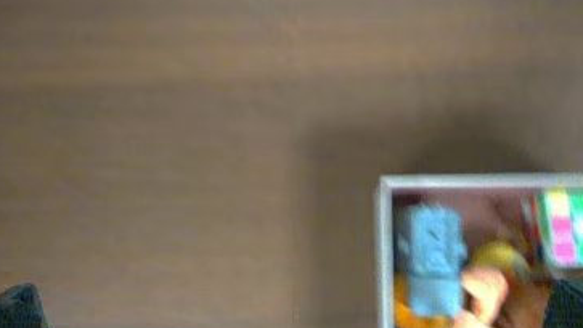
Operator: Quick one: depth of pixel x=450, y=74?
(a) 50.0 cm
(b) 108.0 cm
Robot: a
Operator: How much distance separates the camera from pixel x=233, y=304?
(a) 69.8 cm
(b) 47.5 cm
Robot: b
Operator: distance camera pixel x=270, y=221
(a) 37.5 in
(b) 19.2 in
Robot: b
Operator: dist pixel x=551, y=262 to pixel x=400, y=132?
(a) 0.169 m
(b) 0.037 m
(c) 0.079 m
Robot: a
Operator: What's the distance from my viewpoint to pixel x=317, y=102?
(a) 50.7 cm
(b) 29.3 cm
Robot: a
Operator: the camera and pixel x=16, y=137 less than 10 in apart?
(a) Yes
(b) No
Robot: b
